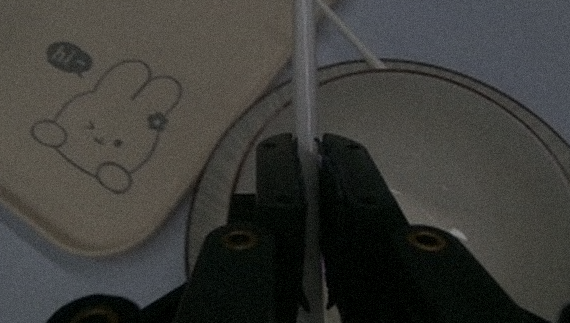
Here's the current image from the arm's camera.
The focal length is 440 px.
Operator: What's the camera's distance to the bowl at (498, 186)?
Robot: 177 millimetres
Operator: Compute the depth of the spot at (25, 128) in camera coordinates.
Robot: 232 millimetres
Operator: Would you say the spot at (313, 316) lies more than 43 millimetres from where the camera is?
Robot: Yes
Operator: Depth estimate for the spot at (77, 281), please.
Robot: 201 millimetres
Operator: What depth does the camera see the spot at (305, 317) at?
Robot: 94 millimetres
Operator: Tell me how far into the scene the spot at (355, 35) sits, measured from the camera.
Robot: 268 millimetres
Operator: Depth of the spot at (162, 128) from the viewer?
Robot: 233 millimetres
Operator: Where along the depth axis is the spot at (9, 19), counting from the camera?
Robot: 263 millimetres
